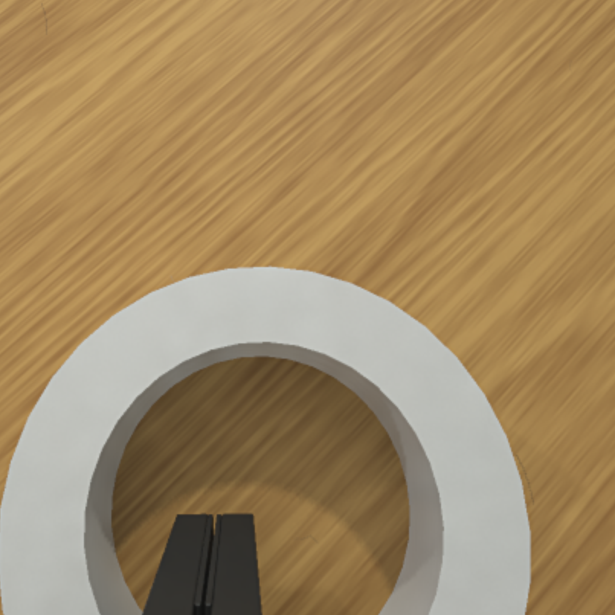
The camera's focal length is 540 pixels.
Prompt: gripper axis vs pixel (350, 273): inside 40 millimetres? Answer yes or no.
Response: No

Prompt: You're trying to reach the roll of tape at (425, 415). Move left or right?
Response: Right

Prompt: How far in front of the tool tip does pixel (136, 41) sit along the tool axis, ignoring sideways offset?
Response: 64 millimetres

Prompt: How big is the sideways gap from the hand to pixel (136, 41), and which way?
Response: 29 millimetres left

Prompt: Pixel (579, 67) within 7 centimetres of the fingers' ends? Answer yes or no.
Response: No

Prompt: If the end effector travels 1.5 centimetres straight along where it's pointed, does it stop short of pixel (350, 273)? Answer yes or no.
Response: Yes

